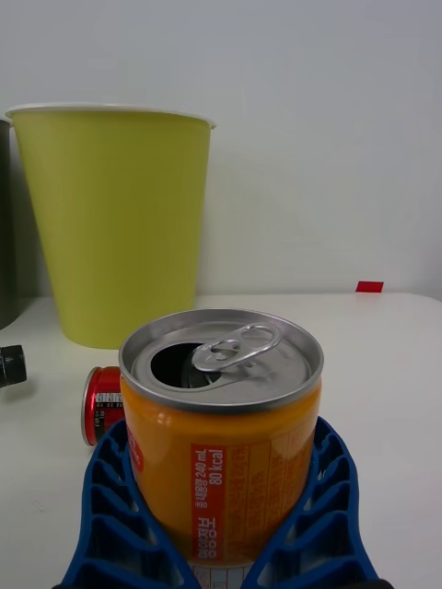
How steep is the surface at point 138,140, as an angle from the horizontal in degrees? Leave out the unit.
79
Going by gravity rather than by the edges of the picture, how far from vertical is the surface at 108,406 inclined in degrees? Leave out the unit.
33
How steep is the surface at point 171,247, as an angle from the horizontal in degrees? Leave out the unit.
82
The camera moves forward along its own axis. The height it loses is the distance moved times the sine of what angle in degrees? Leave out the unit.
19
